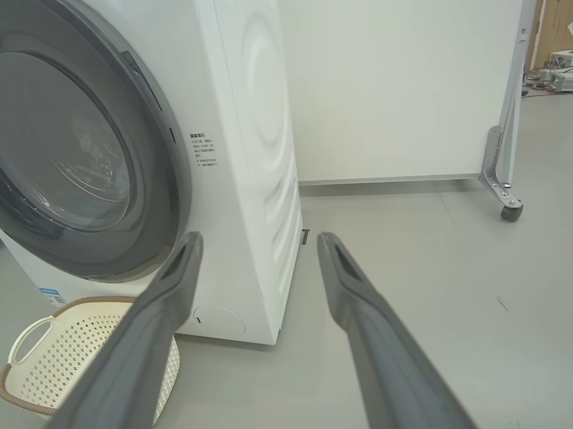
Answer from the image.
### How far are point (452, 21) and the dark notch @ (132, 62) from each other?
83.6 cm

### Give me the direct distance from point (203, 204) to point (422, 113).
79.3 cm

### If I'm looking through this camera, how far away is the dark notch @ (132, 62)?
32.0 cm

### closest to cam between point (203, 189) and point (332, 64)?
Point (203, 189)

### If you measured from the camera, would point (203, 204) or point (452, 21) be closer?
Point (203, 204)

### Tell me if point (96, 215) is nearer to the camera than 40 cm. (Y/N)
N

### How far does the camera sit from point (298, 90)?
94.9 cm

